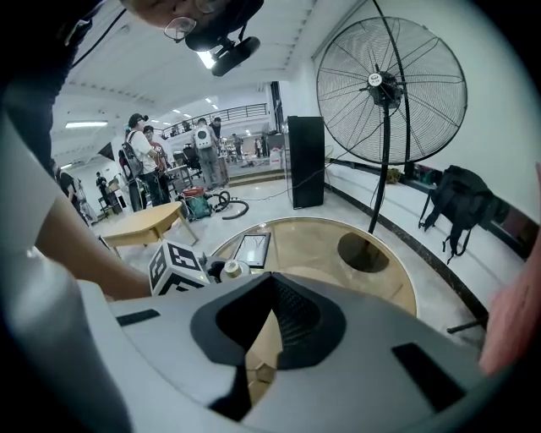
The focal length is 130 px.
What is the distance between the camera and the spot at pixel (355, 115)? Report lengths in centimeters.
It's about 55.7 centimeters away.
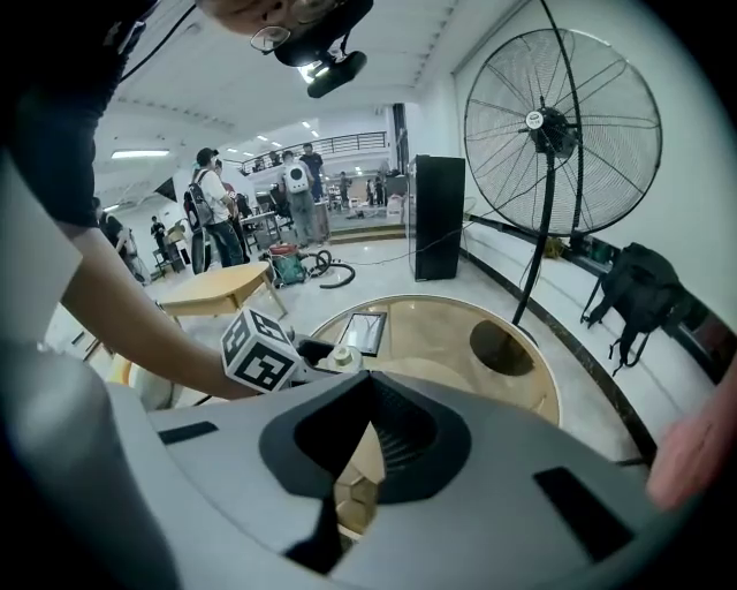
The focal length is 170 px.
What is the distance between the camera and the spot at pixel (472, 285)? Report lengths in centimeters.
It's about 148.1 centimeters away.
